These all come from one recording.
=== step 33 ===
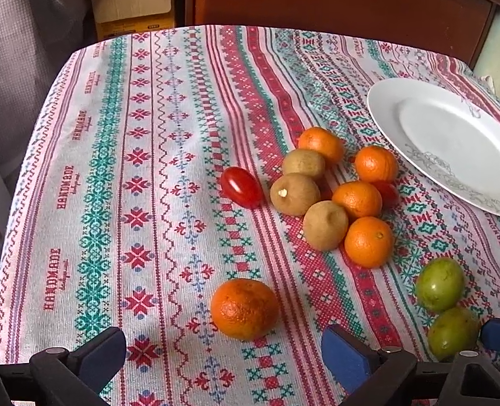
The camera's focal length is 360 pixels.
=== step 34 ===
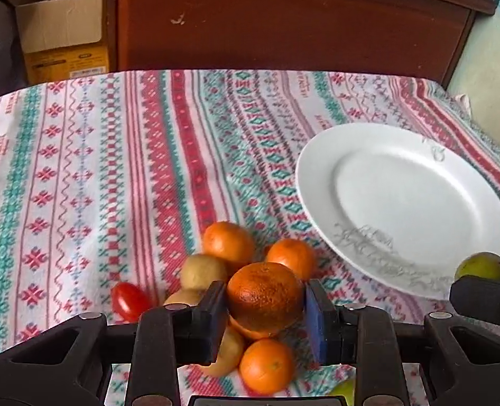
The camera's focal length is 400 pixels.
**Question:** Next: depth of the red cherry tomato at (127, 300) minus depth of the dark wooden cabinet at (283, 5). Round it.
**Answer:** -0.17 m

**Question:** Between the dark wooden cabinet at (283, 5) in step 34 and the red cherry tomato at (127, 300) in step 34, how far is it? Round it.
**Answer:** 0.33 m

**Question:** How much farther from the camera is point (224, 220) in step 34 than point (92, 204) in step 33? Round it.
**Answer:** 0.05 m

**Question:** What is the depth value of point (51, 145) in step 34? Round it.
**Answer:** 0.32 m

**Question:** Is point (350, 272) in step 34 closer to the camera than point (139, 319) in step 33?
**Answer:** No

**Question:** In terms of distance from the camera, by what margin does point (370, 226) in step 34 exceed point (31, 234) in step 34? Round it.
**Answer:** 0.05 m

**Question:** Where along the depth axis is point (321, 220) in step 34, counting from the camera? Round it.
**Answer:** 0.28 m

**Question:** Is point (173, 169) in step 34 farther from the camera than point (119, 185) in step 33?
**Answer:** Yes

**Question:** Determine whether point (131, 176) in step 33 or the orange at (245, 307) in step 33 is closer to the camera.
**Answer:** The orange at (245, 307) in step 33

